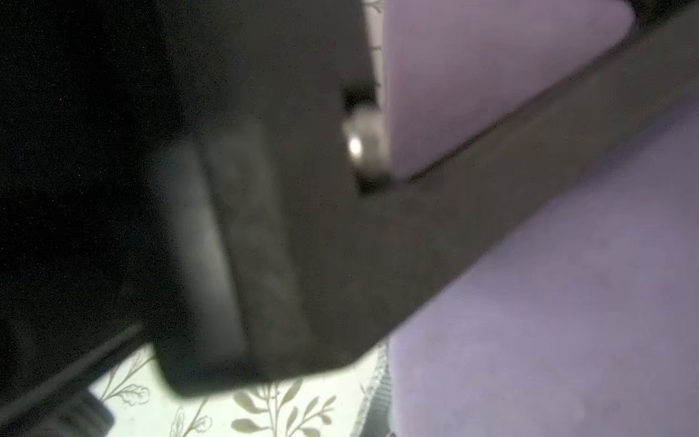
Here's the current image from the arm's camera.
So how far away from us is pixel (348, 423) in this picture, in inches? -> The depth is 4.2in.
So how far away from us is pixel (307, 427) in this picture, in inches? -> The depth is 4.5in.
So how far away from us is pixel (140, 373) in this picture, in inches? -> The depth is 6.3in.
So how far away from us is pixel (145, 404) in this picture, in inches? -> The depth is 6.0in.
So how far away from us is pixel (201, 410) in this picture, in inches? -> The depth is 5.4in.
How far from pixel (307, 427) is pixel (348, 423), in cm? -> roughly 1.4cm
